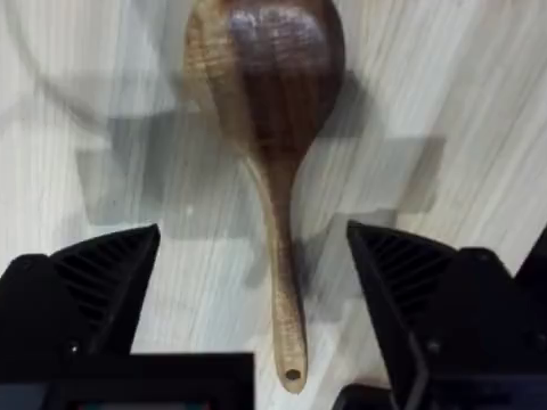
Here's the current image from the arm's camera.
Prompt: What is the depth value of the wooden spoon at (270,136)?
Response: 19.0 cm

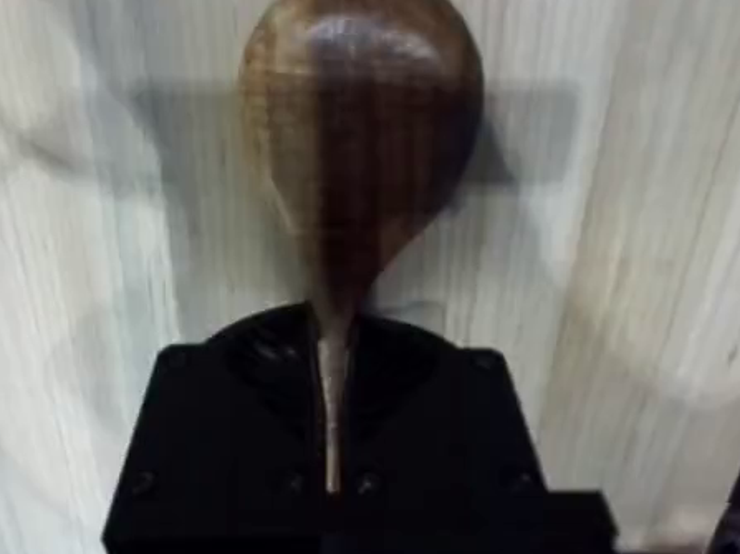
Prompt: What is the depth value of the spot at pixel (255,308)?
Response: 20.5 cm

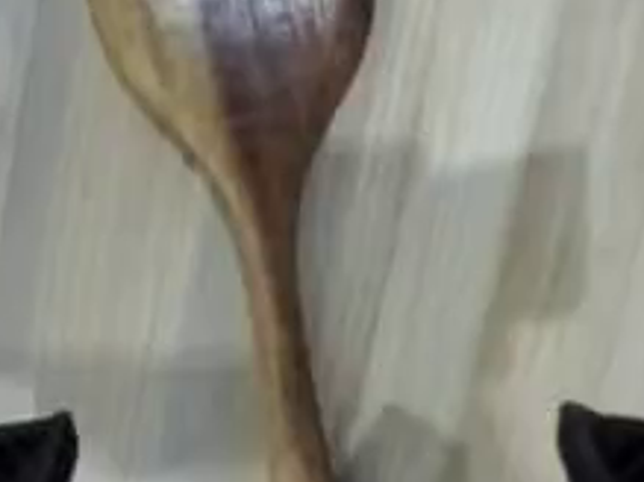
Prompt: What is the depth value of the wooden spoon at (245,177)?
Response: 27.2 cm

